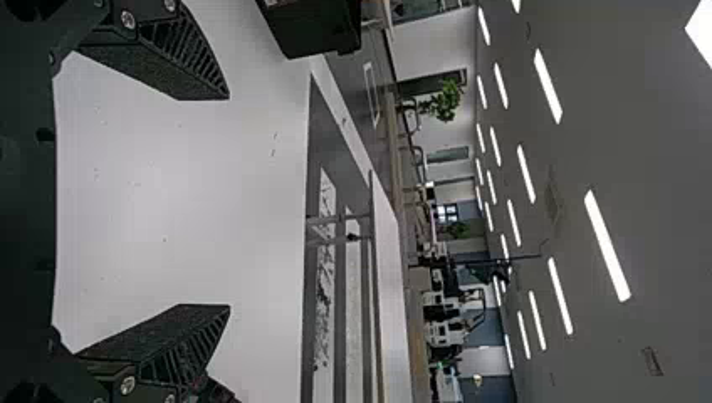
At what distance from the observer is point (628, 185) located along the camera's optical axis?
3.440 meters

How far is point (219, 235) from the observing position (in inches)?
16.64

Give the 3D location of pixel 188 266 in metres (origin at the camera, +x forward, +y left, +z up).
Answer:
(0.367, 0.175, -0.067)

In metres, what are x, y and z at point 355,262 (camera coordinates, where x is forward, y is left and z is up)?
(3.891, 0.069, -0.670)

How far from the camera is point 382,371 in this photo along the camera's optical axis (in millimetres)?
1140

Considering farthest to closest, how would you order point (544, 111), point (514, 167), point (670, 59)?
point (514, 167), point (544, 111), point (670, 59)

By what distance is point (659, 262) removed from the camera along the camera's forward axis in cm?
309.7

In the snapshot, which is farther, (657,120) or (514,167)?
(514,167)

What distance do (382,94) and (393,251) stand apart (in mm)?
6841

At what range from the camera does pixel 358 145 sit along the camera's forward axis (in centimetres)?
479.4

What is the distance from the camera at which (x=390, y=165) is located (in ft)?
24.896

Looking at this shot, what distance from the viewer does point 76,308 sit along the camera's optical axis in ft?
0.822

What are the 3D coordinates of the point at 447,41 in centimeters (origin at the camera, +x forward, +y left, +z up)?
(959.2, -226.7, 419.7)

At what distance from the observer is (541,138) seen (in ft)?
19.660

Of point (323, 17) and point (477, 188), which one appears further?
point (477, 188)

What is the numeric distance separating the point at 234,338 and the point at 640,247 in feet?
13.195

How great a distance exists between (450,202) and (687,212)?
951.5 cm

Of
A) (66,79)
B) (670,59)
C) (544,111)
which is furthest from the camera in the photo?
(544,111)

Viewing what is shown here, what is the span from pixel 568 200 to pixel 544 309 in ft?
10.178

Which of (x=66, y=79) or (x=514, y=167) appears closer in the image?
(x=66, y=79)

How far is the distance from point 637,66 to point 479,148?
7.990 metres

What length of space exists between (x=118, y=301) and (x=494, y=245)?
39.088 ft

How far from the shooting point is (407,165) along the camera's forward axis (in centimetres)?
926.6
